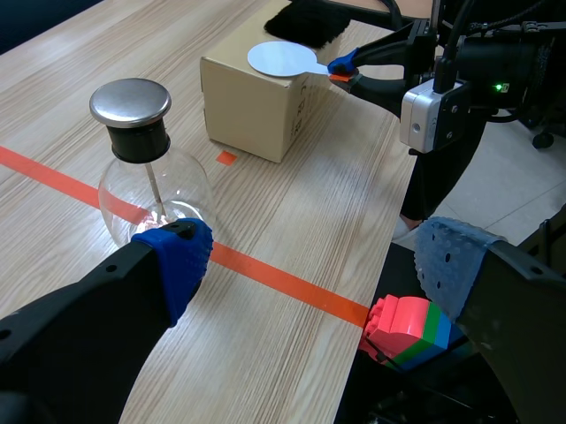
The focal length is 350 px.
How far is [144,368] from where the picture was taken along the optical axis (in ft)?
0.884

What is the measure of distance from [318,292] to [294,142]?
7.87 inches

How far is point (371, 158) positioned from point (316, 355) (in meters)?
0.248

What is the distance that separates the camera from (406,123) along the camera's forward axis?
0.808 feet

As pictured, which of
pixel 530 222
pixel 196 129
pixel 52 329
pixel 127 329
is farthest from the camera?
pixel 530 222

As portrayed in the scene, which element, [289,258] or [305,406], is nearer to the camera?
[305,406]

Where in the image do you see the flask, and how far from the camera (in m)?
[146, 177], 0.255 m

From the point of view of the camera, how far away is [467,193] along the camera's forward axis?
1.391 metres

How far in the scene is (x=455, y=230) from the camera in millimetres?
103

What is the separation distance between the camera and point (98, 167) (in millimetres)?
387

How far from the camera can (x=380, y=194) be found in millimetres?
393

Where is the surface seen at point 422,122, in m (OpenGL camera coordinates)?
(0.092, 0.066, -0.234)

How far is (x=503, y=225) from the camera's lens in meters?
1.312

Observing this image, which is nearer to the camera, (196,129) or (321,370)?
(321,370)

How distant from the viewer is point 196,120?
444 millimetres

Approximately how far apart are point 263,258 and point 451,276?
0.801 feet

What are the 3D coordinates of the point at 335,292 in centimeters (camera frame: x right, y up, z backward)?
(4.6, -6.8, -32.0)

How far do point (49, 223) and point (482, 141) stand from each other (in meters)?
1.725
